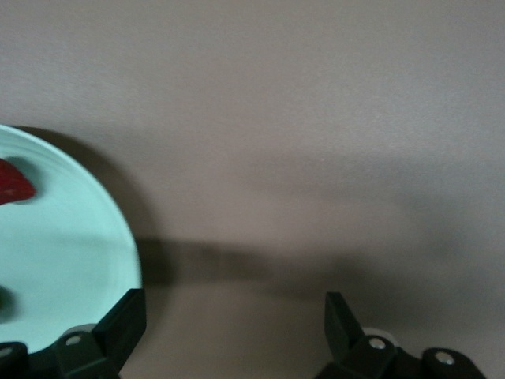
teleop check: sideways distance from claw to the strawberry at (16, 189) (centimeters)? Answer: Left by 13.9 centimetres.
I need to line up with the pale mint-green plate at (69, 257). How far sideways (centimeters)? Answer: Left by 11.9 centimetres.
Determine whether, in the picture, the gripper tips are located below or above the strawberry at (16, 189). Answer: Below.
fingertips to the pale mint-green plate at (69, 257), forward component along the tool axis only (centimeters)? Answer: 4.8 centimetres.
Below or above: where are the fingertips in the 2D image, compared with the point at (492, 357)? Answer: Above.
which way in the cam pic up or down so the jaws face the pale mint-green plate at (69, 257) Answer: Up.
